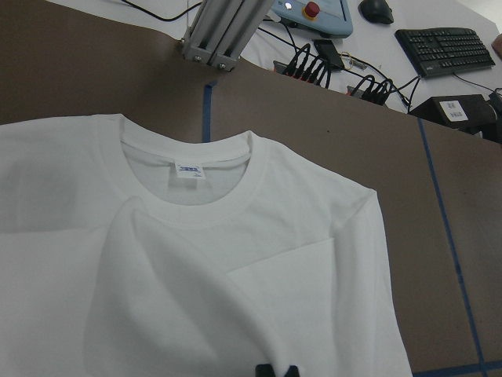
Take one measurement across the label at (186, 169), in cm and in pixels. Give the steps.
Real size ≈ 3.0 cm
Endpoints: (176, 169), (203, 171)
Size in pixels = √((203 - 176)² + (171 - 169)²) = 27 px
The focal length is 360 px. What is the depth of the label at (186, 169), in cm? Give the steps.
Depth = focal length × real size / size in pixels = 360 × 3.0 / 27 = 40.0 cm
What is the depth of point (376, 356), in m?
0.412
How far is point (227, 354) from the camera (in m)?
0.206
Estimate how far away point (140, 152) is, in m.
0.373
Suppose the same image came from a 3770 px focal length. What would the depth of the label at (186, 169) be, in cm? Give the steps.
Depth = focal length × real size / size in pixels = 3770 × 3.0 / 27 = 418.9 cm
